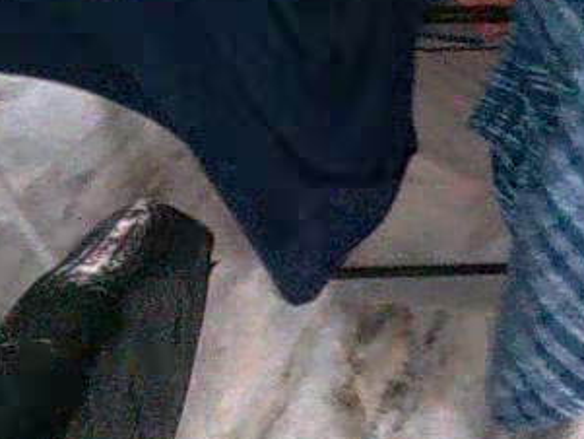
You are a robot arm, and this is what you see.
Pixel (127, 395) is at a depth of 3.0 inches.
From the camera's viewpoint, the closer of pixel (375, 383) and pixel (559, 307) is pixel (559, 307).
From the lens, pixel (276, 360) is about 43.4 inches away.
